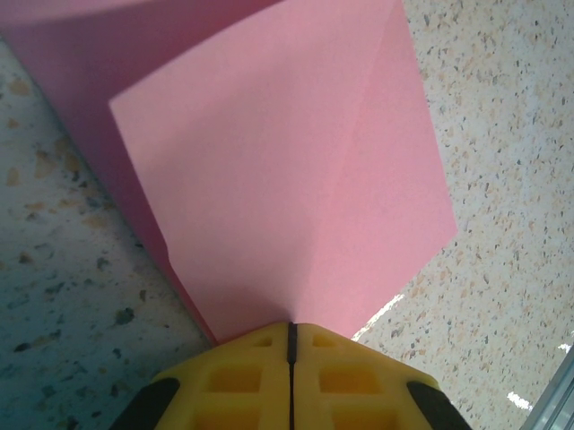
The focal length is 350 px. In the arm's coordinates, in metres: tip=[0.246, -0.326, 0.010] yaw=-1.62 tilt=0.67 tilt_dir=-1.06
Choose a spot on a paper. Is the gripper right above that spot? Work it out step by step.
Paper: pixel (275, 151)
Where the gripper would land: (289, 341)
Gap right in the image ≈ -0.005 m
Gap up in the image ≈ 0.050 m
Image right, in the arm's axes = (cos(yaw), sin(yaw)) = (cos(-1.62), sin(-1.62)) = (-0.049, -0.999)
Image up, in the arm's axes = (-sin(yaw), cos(yaw)) = (0.999, -0.049)
Move = gap right · image right + gap up · image up = -0.005 · (-0.049, -0.999) + 0.050 · (0.999, -0.049) = (0.050, 0.003) m
Goal = tip + move = (0.246, -0.326) + (0.050, 0.003) = (0.296, -0.323) m
Length of the move = √(0.050² + 0.003²) = 0.050 m
Lined up (within 0.02 m)? 0.050 ≥ 0.02, so no
